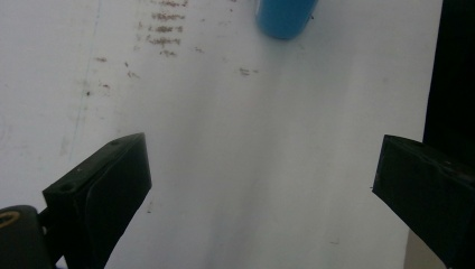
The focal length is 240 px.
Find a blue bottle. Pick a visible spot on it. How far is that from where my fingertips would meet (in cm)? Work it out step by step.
Where the fingertips would meet: at (258, 150), depth ≈ 11.4 cm
Blue bottle: at (282, 15), depth ≈ 17.9 cm
Forward = object depth - fingertip depth = 17.9 - 11.4 = 6.5 cm
Right of the fingertips ≈ 2.4 cm
Down from the fingertips ≈ -9.6 cm
Straight-line distance = √(forward² + right² + down²) = √(6.5² + 2.4² + (-9.6)²) = 11.8 cm
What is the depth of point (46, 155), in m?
0.207
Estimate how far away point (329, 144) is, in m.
0.210
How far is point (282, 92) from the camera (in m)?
0.211
